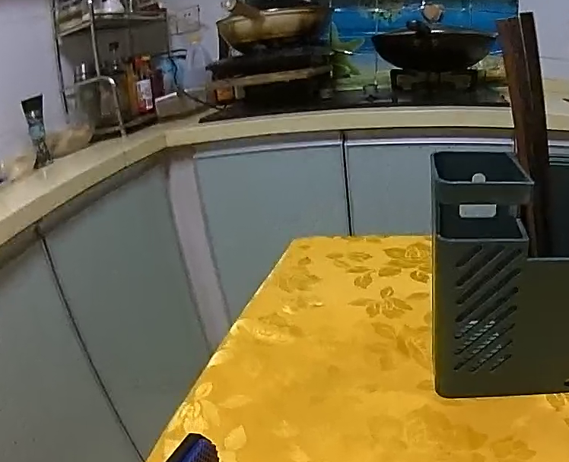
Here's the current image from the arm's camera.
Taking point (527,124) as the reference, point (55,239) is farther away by 0.516 meters.
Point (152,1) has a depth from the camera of 1.401 meters.
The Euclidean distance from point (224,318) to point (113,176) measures 0.527 meters.
